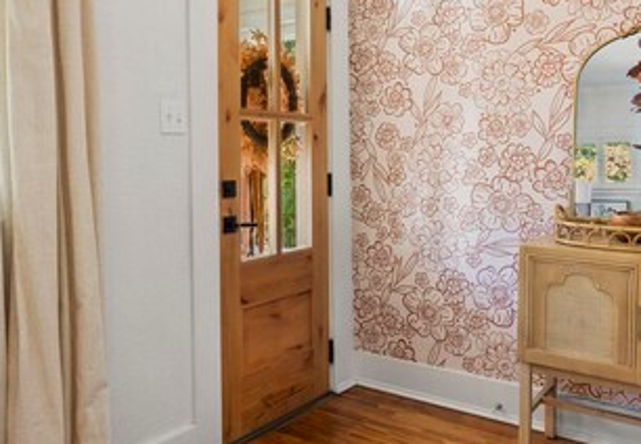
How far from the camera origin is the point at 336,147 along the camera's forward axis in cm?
327

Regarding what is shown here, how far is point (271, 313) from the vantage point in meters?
2.94

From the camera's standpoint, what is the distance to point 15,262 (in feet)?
5.40

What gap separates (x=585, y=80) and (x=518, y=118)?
305 millimetres

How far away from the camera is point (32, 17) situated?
1.61 metres

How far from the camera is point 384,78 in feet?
10.6

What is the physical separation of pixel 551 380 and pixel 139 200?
178 centimetres

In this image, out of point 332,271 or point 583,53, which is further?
point 332,271

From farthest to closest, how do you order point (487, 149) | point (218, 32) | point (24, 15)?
point (487, 149)
point (218, 32)
point (24, 15)

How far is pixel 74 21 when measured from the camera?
1.73 meters

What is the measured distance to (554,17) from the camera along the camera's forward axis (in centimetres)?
279

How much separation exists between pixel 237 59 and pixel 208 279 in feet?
2.92

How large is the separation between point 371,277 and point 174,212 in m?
1.33

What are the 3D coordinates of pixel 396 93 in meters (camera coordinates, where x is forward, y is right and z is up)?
(3.20, 0.37, 0.64)

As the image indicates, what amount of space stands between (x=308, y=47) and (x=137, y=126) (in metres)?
1.16

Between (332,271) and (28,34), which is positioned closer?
(28,34)

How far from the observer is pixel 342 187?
131 inches

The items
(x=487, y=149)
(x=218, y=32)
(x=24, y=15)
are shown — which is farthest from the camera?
(x=487, y=149)

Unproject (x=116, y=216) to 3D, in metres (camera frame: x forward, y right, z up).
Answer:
(2.14, -0.68, 0.02)

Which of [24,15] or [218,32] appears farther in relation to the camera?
[218,32]

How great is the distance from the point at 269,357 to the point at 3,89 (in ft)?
5.63

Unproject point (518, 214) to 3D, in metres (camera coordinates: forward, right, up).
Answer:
(2.96, 0.84, 0.05)

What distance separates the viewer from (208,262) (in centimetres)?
252
